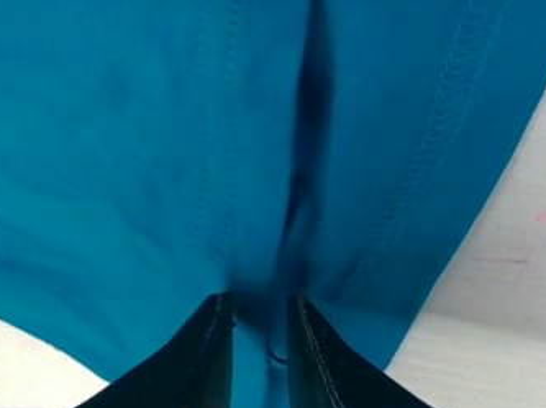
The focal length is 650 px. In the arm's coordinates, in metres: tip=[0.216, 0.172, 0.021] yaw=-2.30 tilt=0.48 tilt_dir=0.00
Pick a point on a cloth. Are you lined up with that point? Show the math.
Cloth: at (99, 77)
Going straight down, the gripper lands at: (271, 285)
Error right in the image ≈ -0.042 m
Error up in the image ≈ 0.047 m
Image right, in the arm's axes = (cos(yaw), sin(yaw)) = (cos(-2.30), sin(-2.30)) = (-0.666, -0.746)
Image up, in the arm's axes = (-sin(yaw), cos(yaw)) = (0.746, -0.666)
Move = error right × image right + error up × image up = -0.042 × (-0.666, -0.746) + 0.047 × (0.746, -0.666) = (0.063, 0.000) m
Goal = tip + move = (0.216, 0.172) + (0.063, 0.000) = (0.279, 0.172) m
Length of the move = √(0.063² + 0.000²) = 0.063 m
Lined up (within 0.02 m)? 0.063 ≥ 0.02, so no
